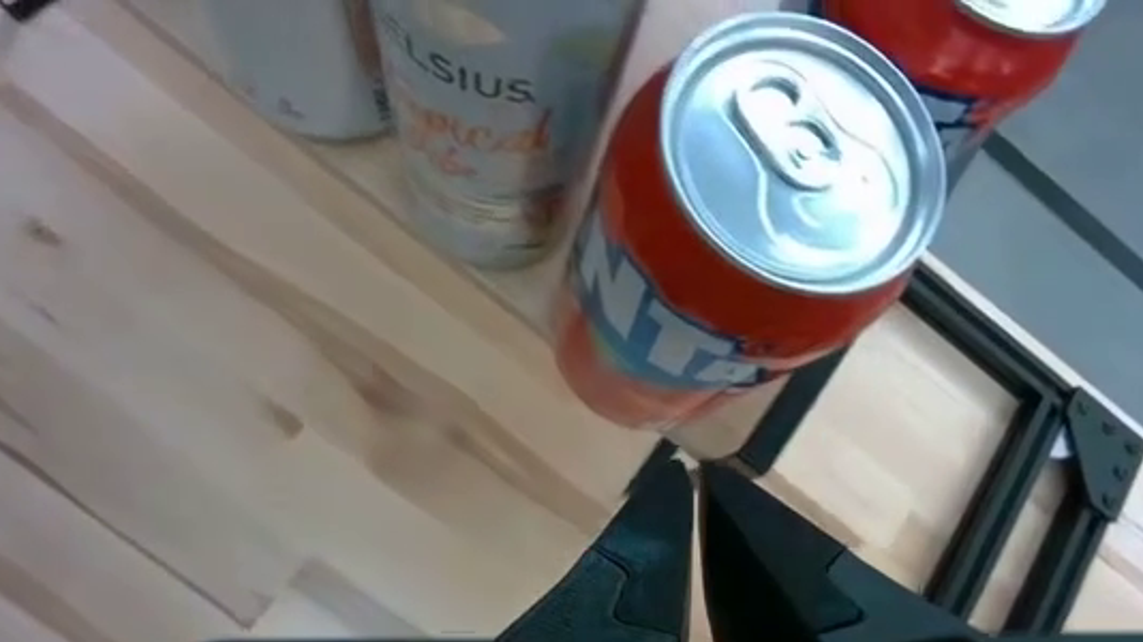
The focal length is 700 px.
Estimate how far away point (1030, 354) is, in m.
0.438
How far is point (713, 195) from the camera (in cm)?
11.7
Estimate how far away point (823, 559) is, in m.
0.073
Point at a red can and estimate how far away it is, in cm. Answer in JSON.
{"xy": [763, 221], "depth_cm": 11.7}
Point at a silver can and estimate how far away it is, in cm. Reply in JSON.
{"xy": [300, 50], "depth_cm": 17.7}
